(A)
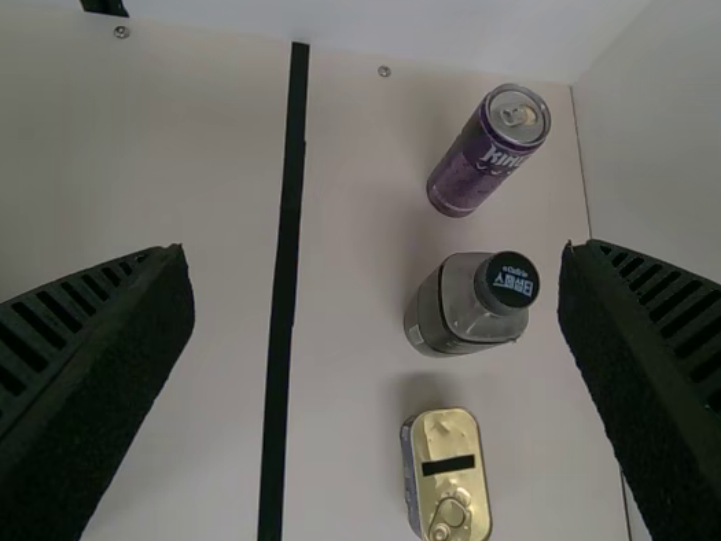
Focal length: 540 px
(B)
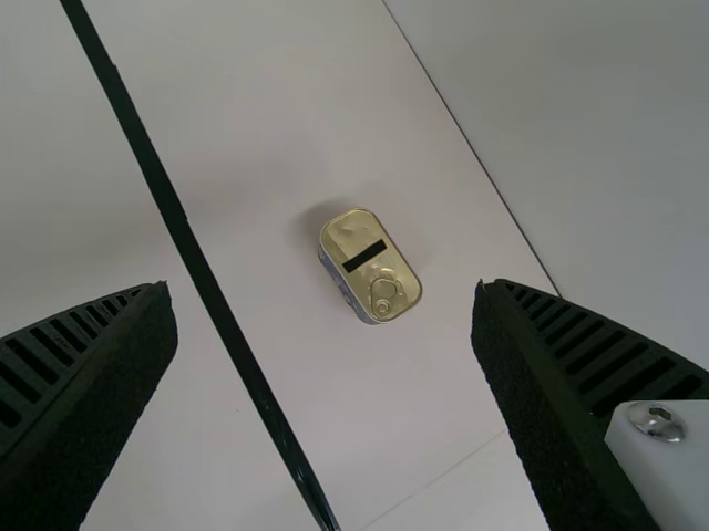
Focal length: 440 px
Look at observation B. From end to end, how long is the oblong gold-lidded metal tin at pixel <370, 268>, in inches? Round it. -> about 4 in
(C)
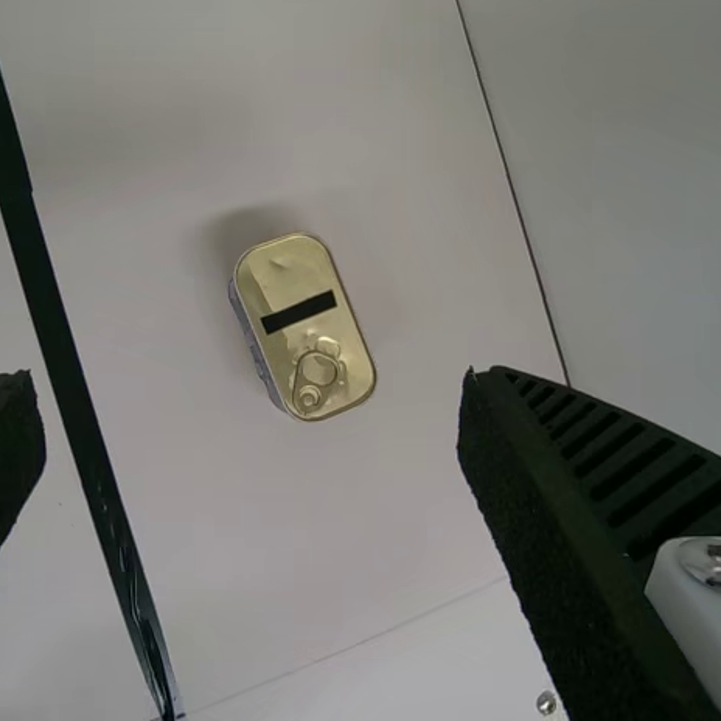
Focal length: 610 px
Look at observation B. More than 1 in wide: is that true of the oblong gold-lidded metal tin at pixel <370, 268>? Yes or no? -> yes
